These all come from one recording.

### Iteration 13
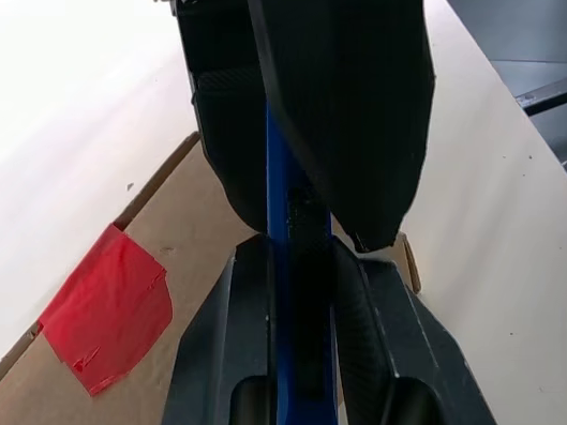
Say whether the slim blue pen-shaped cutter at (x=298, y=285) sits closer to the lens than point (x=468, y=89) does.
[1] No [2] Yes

[2]

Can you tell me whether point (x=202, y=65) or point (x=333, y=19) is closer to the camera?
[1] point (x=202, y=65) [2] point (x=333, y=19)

[2]


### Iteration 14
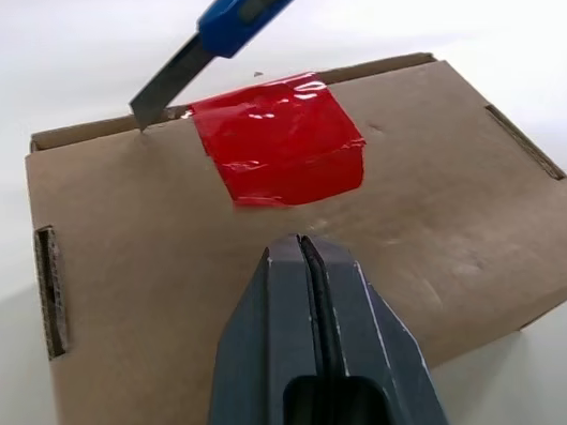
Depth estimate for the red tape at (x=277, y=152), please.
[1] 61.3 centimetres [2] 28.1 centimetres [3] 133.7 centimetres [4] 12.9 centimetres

[4]

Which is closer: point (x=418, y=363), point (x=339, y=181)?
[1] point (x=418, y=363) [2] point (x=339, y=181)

[1]

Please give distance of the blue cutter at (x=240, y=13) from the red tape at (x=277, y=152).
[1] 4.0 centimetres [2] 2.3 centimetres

[1]

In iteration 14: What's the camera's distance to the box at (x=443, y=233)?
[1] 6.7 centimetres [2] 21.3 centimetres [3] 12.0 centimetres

[3]

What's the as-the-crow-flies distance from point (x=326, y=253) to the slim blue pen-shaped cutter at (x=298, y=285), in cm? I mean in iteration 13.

0.9 centimetres


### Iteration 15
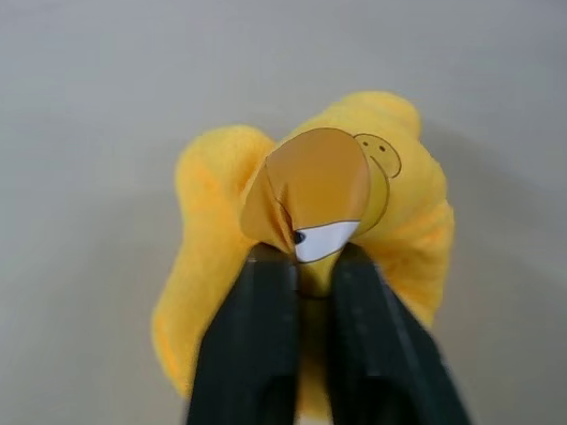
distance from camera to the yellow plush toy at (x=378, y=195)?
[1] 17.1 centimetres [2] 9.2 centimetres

[2]

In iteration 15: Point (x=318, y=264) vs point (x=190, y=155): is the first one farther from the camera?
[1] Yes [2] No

[2]

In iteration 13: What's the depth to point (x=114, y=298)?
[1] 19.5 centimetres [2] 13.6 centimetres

[2]

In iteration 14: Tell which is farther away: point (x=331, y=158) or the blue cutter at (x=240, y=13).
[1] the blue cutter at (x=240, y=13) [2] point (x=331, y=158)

[2]

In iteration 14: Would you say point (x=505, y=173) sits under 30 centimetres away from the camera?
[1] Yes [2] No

[1]

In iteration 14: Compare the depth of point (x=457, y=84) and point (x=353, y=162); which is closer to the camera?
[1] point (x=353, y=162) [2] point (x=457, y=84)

[1]

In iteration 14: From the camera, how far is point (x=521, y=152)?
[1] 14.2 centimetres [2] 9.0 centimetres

[1]

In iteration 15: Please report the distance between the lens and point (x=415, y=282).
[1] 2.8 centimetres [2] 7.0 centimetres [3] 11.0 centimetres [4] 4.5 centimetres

[3]

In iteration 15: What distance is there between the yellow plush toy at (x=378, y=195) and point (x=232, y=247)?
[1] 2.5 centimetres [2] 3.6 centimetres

[2]

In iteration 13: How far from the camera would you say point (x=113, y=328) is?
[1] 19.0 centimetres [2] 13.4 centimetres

[2]

